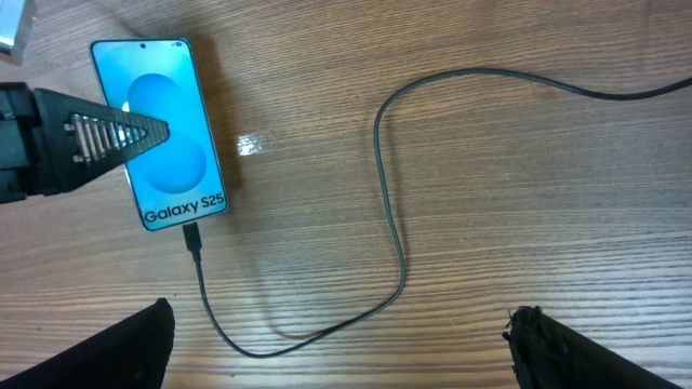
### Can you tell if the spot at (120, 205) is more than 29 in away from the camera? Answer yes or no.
No

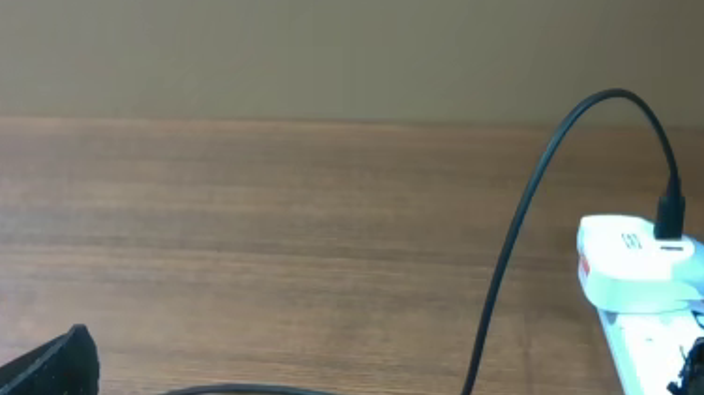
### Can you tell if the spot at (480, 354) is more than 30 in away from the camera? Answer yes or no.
No

